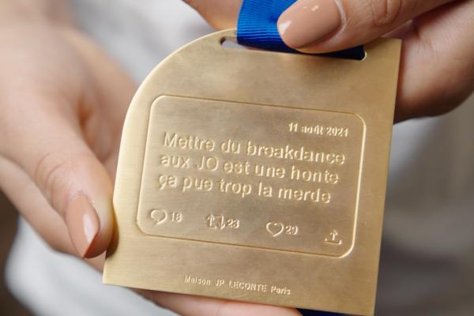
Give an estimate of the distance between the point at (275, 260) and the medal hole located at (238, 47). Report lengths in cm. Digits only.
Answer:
6.5
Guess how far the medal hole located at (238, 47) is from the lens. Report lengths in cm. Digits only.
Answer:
21.5
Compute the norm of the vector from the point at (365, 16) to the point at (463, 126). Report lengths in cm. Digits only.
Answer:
7.2
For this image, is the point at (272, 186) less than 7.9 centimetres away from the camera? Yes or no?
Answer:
no
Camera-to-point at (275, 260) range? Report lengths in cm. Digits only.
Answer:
17.1
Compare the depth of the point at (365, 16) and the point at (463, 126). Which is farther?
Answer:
point at (463, 126)
